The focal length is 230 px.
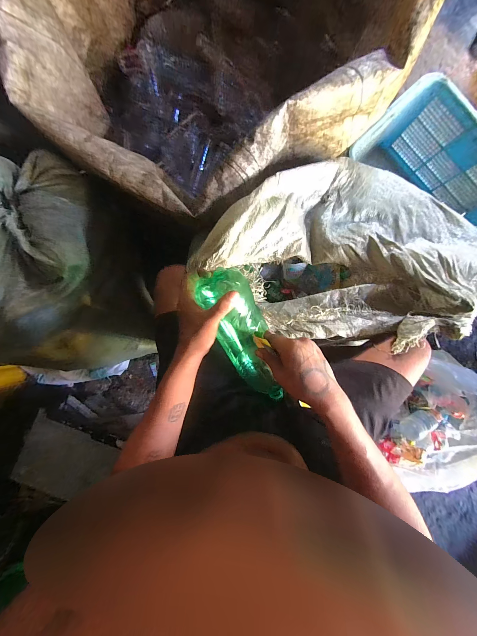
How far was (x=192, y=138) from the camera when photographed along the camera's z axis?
0.928 m

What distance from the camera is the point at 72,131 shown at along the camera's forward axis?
0.511 meters

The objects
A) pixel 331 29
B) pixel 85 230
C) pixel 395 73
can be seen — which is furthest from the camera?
pixel 331 29

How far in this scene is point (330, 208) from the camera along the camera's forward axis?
617mm

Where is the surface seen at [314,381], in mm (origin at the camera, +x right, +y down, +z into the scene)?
(103, 86, 317)

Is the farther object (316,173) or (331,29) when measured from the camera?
(331,29)

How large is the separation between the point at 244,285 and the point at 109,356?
2.499 ft

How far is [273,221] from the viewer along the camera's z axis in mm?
532

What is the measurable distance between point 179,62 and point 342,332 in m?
1.159

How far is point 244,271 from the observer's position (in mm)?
547

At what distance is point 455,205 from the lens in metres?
0.912

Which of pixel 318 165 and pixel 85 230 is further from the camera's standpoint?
pixel 85 230

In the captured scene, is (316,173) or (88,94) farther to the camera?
(88,94)

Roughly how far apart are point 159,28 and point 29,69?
2.200ft

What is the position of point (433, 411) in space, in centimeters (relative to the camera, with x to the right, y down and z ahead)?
(72.6, 34.7, 87.1)

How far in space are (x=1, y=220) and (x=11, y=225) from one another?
2.1 cm

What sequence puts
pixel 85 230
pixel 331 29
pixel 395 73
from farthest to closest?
pixel 331 29 > pixel 85 230 > pixel 395 73

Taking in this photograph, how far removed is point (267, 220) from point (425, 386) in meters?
0.826

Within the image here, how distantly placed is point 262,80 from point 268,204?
0.707m

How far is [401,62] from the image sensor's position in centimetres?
51.5

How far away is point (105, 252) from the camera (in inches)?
28.04

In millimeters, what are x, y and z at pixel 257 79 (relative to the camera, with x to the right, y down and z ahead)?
(71, -887, 873)

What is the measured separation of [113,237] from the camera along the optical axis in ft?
2.399
